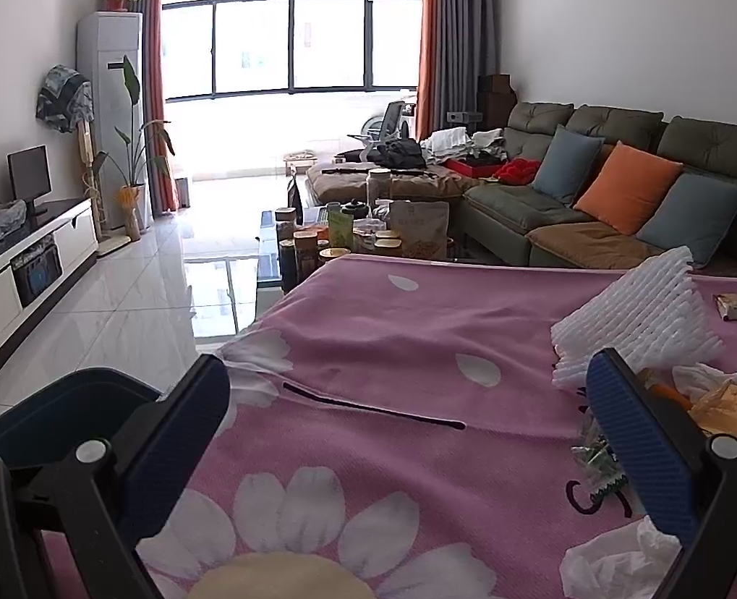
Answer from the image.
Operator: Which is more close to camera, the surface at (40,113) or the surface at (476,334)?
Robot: The surface at (476,334).
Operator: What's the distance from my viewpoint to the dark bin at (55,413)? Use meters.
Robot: 0.31 m.
